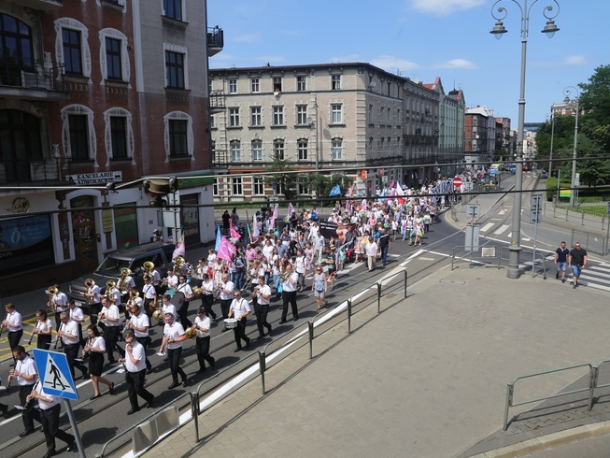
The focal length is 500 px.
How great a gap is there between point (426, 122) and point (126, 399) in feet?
248

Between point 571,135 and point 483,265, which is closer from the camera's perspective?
point 483,265

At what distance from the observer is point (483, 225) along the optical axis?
3667 centimetres

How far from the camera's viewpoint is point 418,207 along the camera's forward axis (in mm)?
31793

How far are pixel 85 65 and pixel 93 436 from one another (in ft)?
58.2

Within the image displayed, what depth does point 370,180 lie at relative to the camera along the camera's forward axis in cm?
5642

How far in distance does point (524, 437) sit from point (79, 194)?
19.5 meters

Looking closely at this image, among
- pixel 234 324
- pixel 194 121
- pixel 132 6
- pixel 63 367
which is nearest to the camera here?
pixel 63 367

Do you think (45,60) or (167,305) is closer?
(167,305)

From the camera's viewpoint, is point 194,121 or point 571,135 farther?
point 571,135

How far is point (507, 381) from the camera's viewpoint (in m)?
10.7

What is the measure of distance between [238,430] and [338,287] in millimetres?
10296

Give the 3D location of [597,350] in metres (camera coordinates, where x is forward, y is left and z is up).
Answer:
(12.33, -7.13, -2.97)

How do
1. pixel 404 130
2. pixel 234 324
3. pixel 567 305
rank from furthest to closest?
pixel 404 130
pixel 567 305
pixel 234 324

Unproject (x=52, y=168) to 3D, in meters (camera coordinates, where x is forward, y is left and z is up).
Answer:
(20.28, 10.23, 2.45)

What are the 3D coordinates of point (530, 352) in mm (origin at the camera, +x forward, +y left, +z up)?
(12137, -5409, -2974)

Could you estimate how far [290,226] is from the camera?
2849cm

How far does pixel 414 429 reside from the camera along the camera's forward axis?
885 cm

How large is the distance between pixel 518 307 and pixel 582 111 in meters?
68.6

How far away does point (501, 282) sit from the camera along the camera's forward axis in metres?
18.9

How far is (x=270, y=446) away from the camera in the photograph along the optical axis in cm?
830

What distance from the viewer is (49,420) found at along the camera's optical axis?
8187mm

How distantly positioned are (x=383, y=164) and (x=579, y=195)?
70.8 feet
